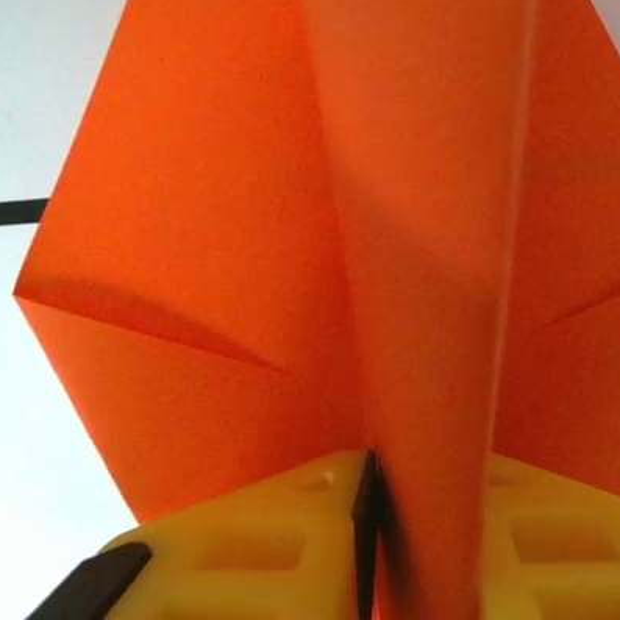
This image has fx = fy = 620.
Question: Estimate the left/right move needed to align the gripper with the orange paper plane at column 210, row 263. Answer in a sentence.
Answer: For the fingers to line up with the orange paper plane at column 210, row 263, the hand should shift 3.0 centimeters left.

Question: How far ahead of your fingertips is the orange paper plane at column 210, row 263, counting only the way the gripper faces? Answer in a sentence.
Answer: Along the tool axis, the orange paper plane at column 210, row 263 sits beyond the tool tip by 1.4 centimeters.

Question: how far up or down should you move the gripper, in its own frame, to line up on the orange paper plane at column 210, row 263? Answer in a sentence.
Answer: In the gripper frame, the vertical correction needed to align with the orange paper plane at column 210, row 263 is 3.0 centimeters up.

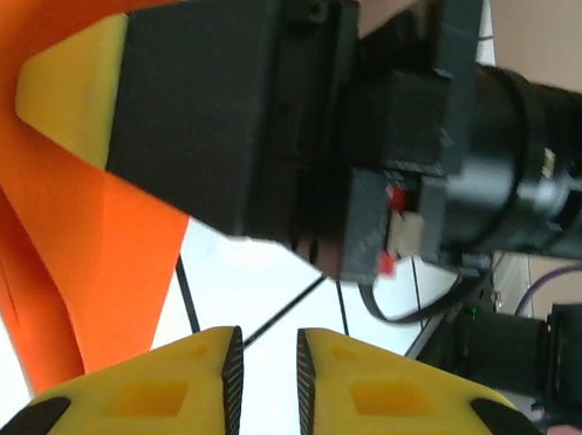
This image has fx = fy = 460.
Question: Estimate the left/right move needed to align the gripper with the paper at column 68, row 270. Answer in a sentence.
Answer: For the fingers to line up with the paper at column 68, row 270, the hand should shift 6.0 centimeters left.

Question: How far ahead of your fingertips is the paper at column 68, row 270, counting only the way the gripper faces? Answer in a sentence.
Answer: Along the tool axis, the paper at column 68, row 270 sits beyond the tool tip by 4.2 centimeters.

